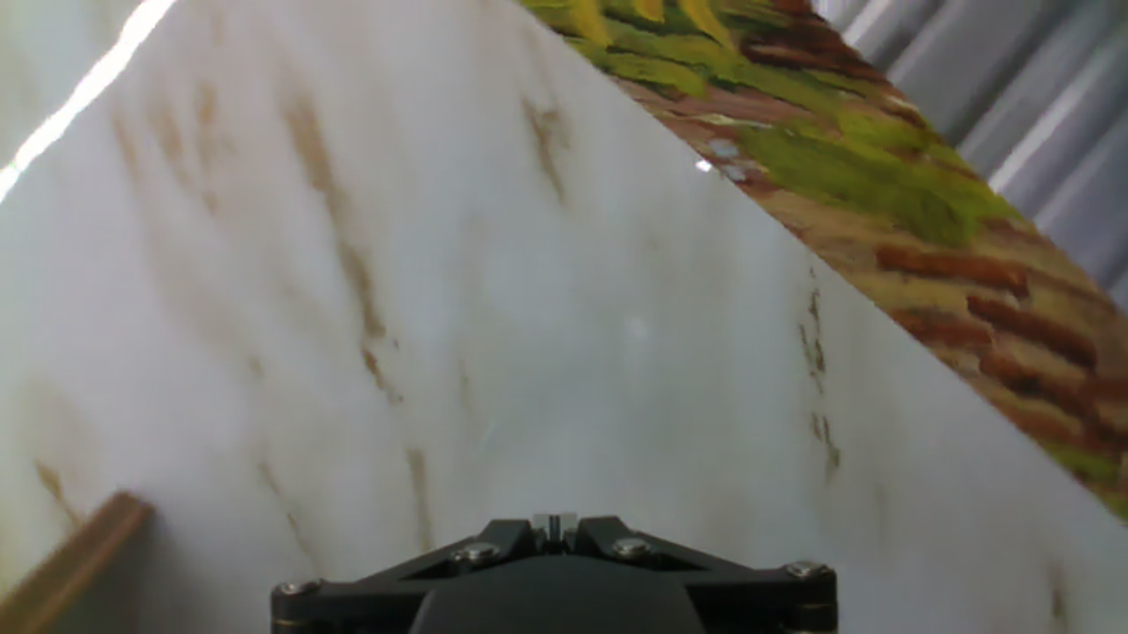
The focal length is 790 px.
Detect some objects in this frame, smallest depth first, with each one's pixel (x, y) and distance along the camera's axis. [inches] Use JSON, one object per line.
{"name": "gray corrugated metal sheet", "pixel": [1033, 94], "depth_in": 12.4}
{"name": "colorful painting", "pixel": [769, 94], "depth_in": 12.5}

